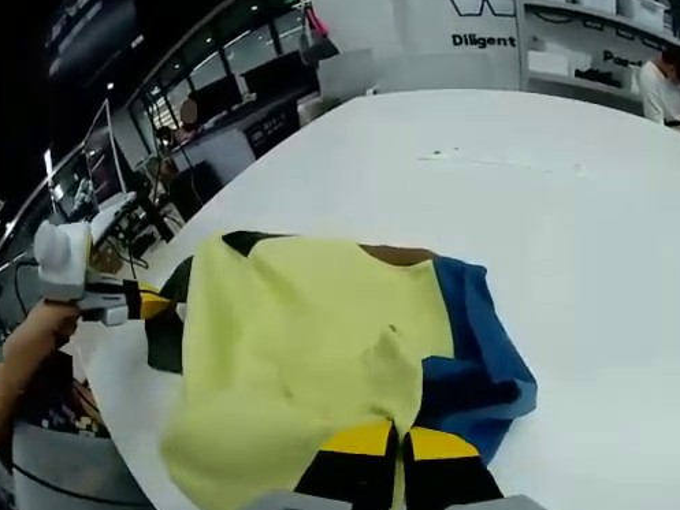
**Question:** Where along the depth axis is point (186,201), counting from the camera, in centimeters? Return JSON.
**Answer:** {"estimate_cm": 228.1}

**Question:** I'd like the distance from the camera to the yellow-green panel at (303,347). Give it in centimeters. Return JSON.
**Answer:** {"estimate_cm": 21.3}

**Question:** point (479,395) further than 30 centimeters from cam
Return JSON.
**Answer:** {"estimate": false}

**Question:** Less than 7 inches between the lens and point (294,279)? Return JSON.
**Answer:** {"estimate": false}

